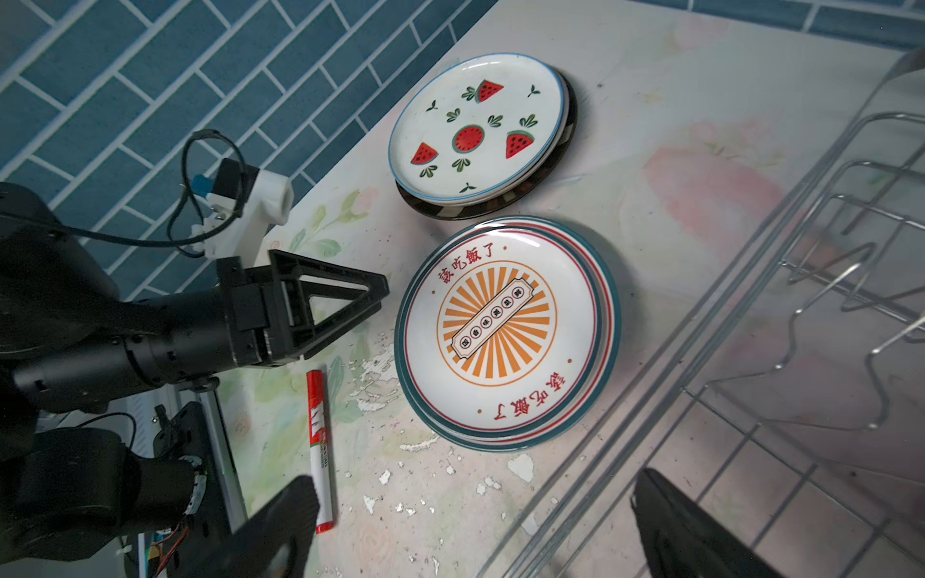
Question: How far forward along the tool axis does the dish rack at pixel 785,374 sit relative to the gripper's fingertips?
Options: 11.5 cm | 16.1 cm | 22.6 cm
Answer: 11.5 cm

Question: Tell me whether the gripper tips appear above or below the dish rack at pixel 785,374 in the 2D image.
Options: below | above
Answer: below

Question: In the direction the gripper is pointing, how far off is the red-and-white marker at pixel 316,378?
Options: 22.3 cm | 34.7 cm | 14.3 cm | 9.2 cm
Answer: 22.3 cm

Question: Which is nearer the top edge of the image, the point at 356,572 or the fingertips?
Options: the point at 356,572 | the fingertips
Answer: the fingertips

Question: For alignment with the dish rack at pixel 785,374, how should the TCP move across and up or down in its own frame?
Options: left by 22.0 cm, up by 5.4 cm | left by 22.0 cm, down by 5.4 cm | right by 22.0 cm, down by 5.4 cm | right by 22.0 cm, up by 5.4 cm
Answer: right by 22.0 cm, down by 5.4 cm

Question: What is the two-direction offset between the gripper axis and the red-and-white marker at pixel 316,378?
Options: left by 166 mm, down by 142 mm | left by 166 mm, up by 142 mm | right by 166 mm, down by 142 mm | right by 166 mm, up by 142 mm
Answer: left by 166 mm, down by 142 mm

